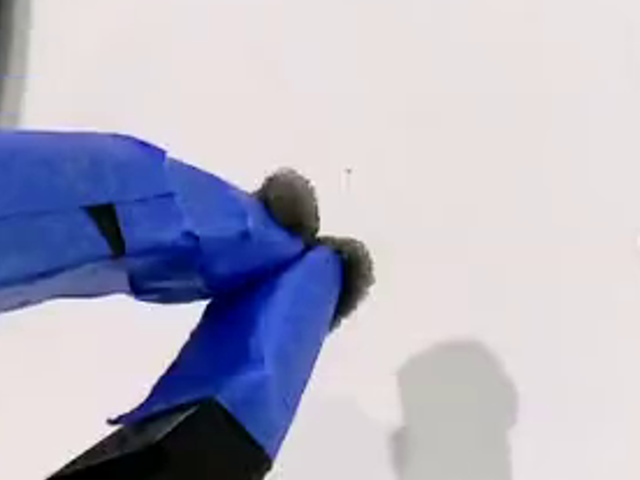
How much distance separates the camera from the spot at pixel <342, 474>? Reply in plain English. The spot at pixel <342, 474> appears at a camera distance of 16.9 centimeters.
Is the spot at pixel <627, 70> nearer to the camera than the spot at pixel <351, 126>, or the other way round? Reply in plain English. The nearer to the camera, of the spot at pixel <351, 126> and the spot at pixel <627, 70>, is the spot at pixel <627, 70>.
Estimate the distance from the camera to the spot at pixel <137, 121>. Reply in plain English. Along the camera's viewing axis, the spot at pixel <137, 121> is 22.1 centimeters out.
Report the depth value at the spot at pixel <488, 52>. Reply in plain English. Along the camera's viewing axis, the spot at pixel <488, 52> is 16.5 centimeters out.
